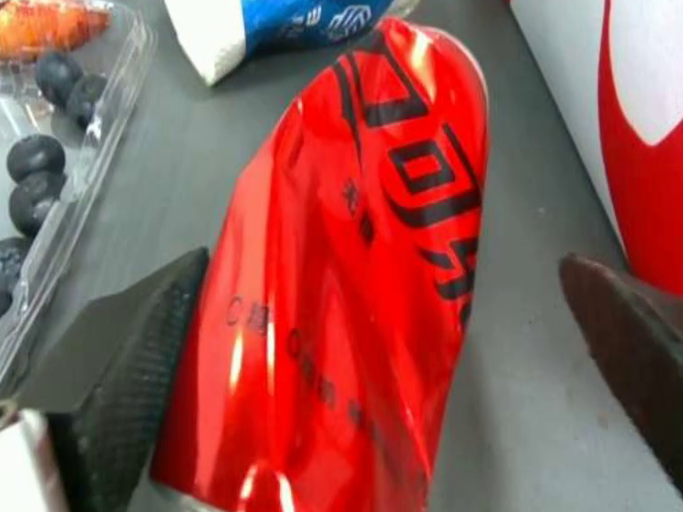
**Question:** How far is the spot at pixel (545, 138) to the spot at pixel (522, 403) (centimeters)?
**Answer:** ~11.6 cm

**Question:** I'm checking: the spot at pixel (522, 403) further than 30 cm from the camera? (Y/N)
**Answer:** N

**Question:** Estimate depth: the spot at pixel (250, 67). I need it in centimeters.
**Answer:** Roughly 21.8 cm from the viewpoint.

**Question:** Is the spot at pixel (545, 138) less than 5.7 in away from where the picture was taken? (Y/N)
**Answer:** N

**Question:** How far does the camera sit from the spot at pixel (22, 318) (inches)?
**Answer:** Estimated at 5.0 in.

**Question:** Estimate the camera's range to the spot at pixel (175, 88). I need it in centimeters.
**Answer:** Approximately 20.3 cm.

